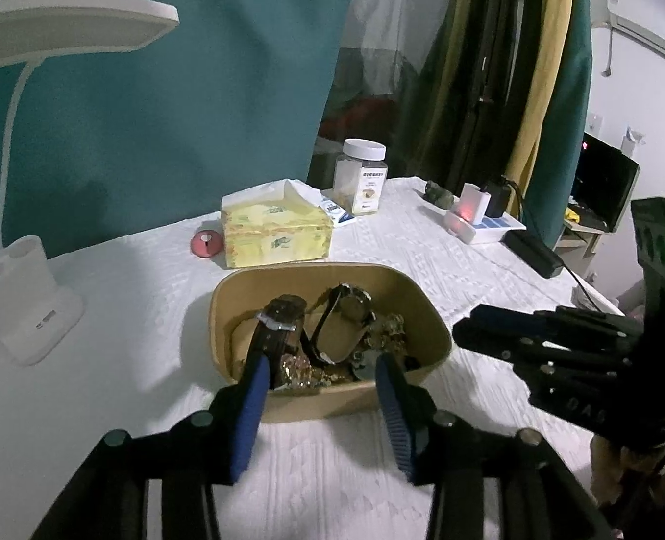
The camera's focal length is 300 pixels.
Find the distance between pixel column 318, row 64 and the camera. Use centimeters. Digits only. 32.6
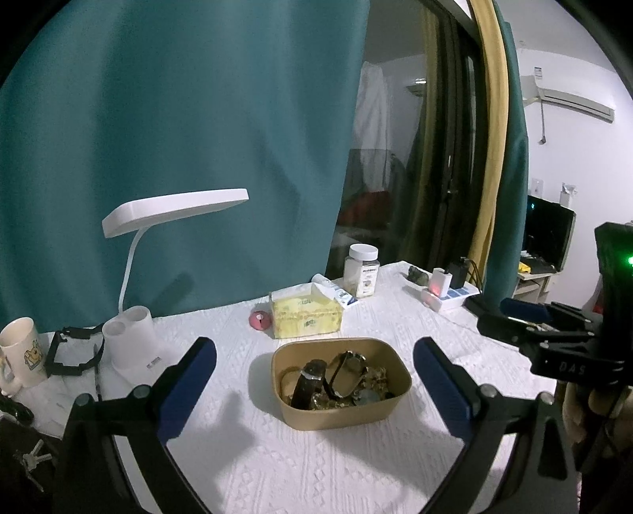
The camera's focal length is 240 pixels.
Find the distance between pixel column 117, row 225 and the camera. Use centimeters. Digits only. 10.9
